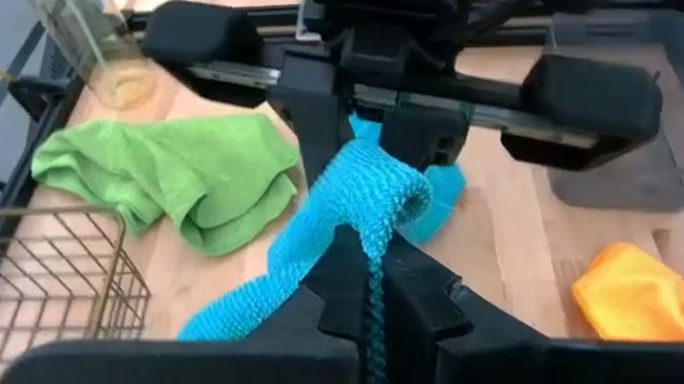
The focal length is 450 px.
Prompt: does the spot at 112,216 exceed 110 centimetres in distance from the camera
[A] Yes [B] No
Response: [B] No

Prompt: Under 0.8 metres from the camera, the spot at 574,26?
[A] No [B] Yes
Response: [B] Yes

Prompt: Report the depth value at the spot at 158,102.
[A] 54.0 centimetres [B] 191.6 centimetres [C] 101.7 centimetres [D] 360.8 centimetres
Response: [A] 54.0 centimetres

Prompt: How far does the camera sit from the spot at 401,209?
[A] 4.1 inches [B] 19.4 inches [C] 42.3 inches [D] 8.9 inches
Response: [A] 4.1 inches

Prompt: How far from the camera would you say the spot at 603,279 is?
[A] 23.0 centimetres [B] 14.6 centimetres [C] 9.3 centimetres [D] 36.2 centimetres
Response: [D] 36.2 centimetres

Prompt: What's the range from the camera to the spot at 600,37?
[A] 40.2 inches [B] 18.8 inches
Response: [B] 18.8 inches

